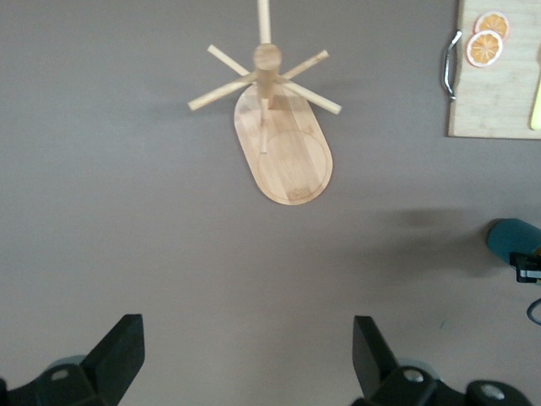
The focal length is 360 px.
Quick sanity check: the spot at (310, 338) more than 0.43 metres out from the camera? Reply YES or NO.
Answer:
YES
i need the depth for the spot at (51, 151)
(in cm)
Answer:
61 centimetres
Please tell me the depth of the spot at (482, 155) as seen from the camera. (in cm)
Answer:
63 centimetres
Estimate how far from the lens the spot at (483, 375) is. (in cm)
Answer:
69 centimetres
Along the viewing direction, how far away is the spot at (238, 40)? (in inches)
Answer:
23 inches
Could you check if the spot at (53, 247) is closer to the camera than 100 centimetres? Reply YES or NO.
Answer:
YES
